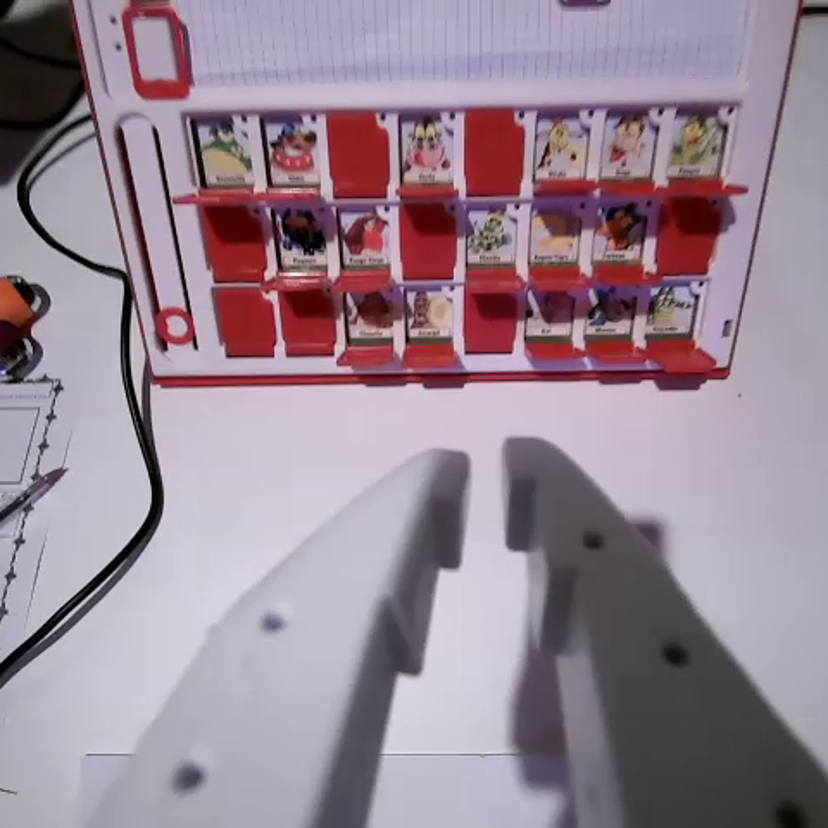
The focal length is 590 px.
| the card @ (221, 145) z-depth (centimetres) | 27.4 |
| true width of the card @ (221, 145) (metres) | 0.024 |
